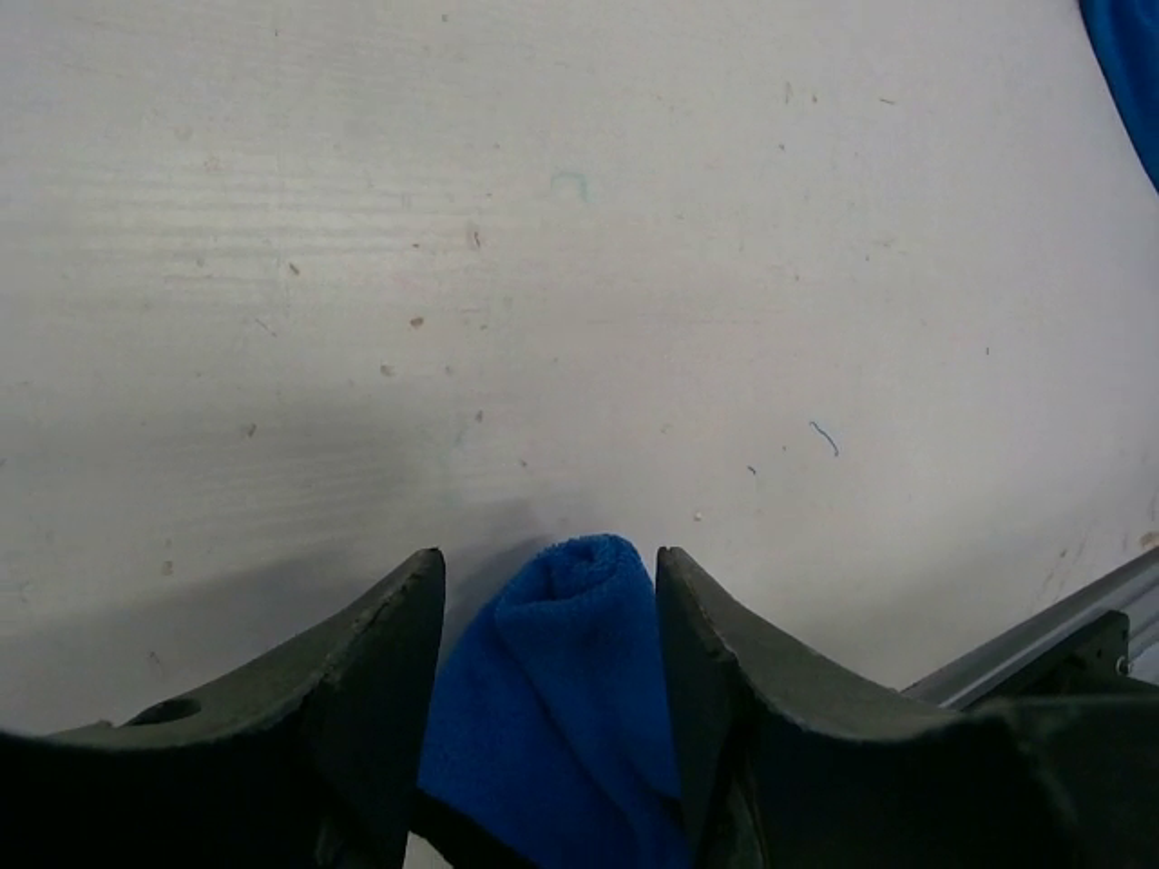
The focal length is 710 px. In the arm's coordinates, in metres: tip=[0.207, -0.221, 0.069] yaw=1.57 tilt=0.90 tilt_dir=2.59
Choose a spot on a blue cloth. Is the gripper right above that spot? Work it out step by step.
Blue cloth: at (549, 732)
Going straight down, the gripper lands at: (439, 507)
Error right in the image ≈ 0.023 m
Error up in the image ≈ -0.064 m
Image right, in the arm's axes = (cos(yaw), sin(yaw)) = (cos(1.57), sin(1.57)) = (0.001, 1.000)
Image up, in the arm's axes = (-sin(yaw), cos(yaw)) = (-1.000, 0.001)
Move = error right × image right + error up × image up = 0.023 × (0.001, 1.000) + (-0.064) × (-1.000, 0.001) = (0.064, 0.023) m
Goal = tip + move = (0.207, -0.221) + (0.064, 0.023) = (0.271, -0.198) m
Length of the move = √(0.064² + 0.023²) = 0.068 m
Lined up (within 0.02 m)? 0.068 ≥ 0.02, so no
